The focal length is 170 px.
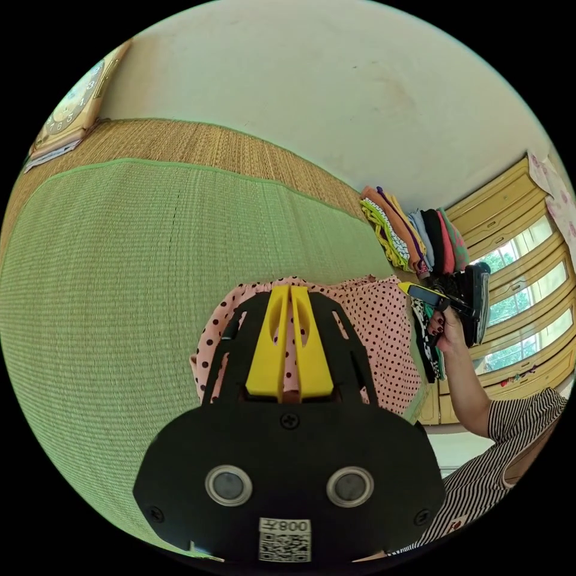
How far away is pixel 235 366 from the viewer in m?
0.069

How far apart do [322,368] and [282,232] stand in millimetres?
304

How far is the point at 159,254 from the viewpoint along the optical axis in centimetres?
19.2

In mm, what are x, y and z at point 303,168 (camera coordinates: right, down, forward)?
(54, -424, 515)

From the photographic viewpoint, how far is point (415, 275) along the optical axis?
0.807 metres

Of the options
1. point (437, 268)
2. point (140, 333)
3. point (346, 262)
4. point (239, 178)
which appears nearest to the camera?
point (140, 333)

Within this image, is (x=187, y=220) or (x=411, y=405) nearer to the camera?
(x=187, y=220)

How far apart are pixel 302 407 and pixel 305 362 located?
0.023 m

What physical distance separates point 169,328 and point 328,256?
0.344 meters

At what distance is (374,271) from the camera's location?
1.644 ft

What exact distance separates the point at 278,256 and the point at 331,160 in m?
0.582

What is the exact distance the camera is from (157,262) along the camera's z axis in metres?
0.188

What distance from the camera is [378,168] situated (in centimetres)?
62.4

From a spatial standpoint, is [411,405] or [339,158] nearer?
[411,405]

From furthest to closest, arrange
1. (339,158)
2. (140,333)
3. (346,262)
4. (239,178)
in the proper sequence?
(339,158), (346,262), (239,178), (140,333)

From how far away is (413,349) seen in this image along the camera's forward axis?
49.2cm

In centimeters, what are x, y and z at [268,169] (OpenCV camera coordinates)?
(-5.3, -32.2, 39.6)

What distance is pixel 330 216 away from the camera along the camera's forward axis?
1.542ft

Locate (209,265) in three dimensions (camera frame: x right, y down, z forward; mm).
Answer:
(-113, -33, 228)

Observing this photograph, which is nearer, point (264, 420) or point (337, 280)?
point (264, 420)

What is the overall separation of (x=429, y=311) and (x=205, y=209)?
80.8 cm

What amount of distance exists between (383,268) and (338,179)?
0.458 meters

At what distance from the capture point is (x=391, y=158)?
566mm
